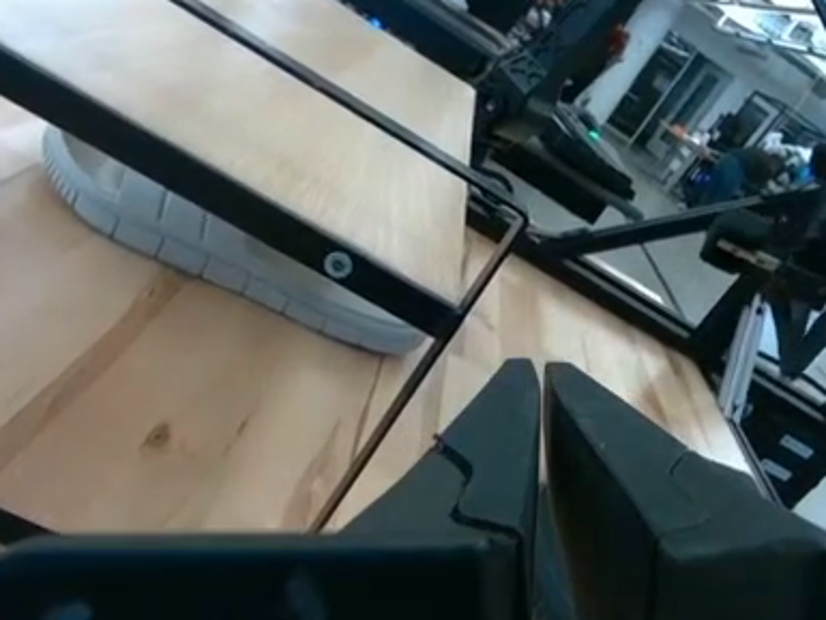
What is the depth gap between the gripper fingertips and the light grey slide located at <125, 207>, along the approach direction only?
0.208 m ahead.
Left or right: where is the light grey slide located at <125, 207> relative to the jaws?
Left for the light grey slide located at <125, 207>.
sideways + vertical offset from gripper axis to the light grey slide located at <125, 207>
Go 0.172 m left and 0.026 m down.
